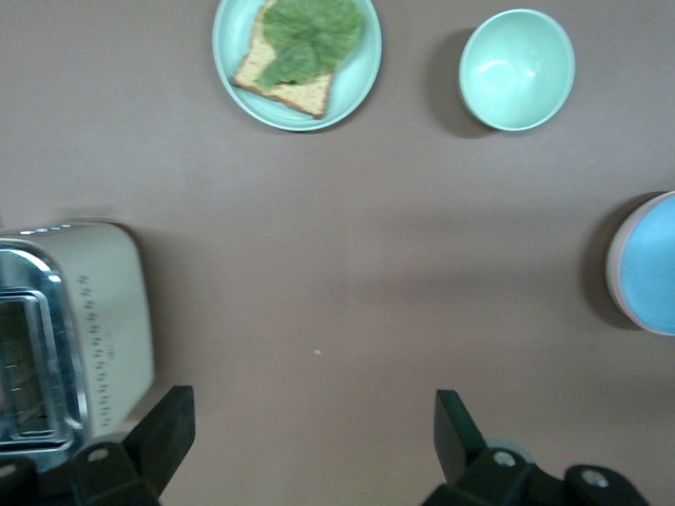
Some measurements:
how far behind the surface at column 36, row 470, depth-wise, is the surface at column 509, row 220 in cm? Round it.
approx. 45 cm
I'd like to know how much farther the surface at column 313, row 193 is than the surface at column 482, row 473 from where the camera is. (Unit: cm) Round it.
approx. 44 cm
What is the direct line distance between the surface at column 313, row 193 and the surface at column 489, row 334 in cm? Round it.
approx. 32 cm
